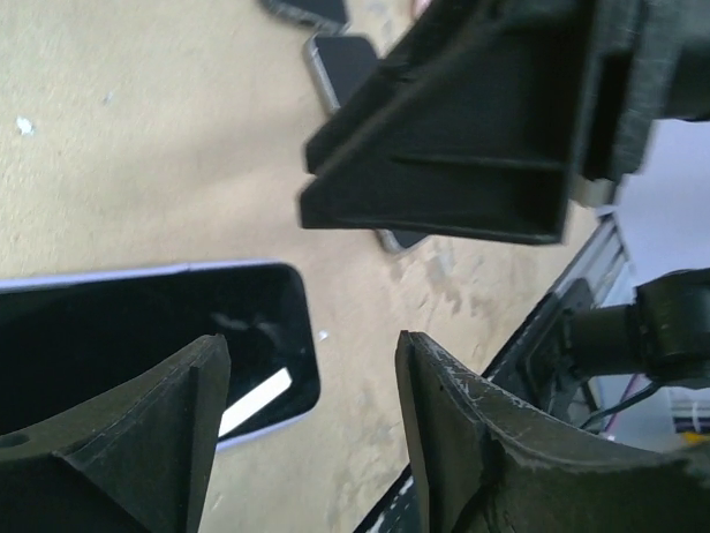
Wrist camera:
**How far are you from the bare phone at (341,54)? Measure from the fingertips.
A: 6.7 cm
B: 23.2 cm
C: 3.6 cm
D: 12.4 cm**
B: 23.2 cm

